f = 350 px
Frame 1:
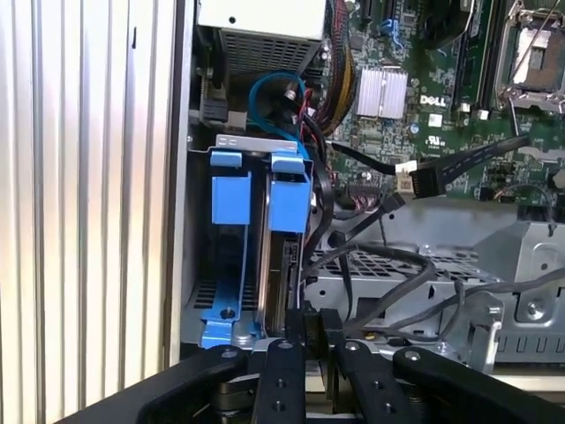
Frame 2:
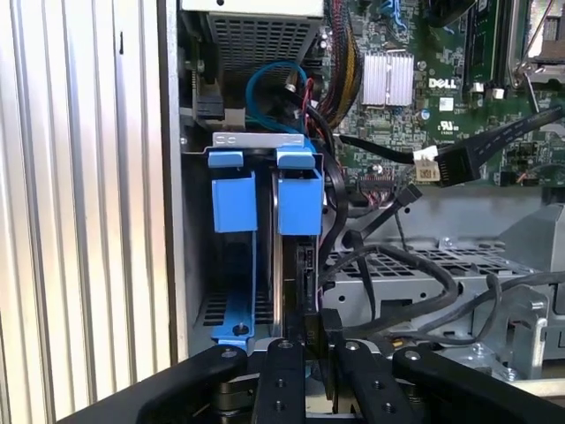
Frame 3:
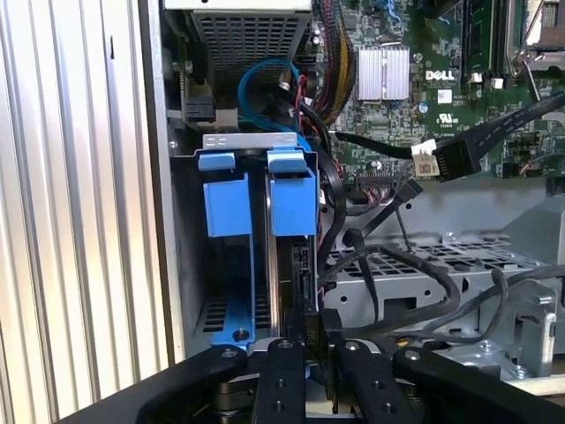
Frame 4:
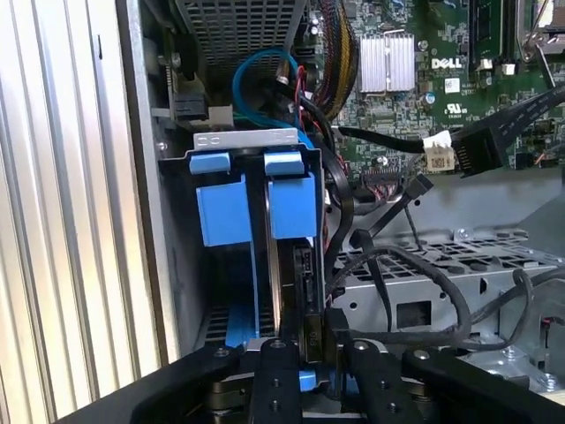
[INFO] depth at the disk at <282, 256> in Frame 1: 193mm
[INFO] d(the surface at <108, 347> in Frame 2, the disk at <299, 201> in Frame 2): 270mm
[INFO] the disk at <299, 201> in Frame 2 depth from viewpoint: 168mm
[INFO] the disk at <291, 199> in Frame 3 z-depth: 168mm
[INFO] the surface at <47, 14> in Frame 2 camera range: 286mm
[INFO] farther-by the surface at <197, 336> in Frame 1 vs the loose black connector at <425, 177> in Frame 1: 45mm
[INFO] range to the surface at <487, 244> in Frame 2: 347mm
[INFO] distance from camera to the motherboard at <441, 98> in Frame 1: 330mm
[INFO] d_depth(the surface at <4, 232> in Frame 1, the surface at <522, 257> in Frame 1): 42mm
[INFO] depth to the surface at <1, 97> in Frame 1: 305mm
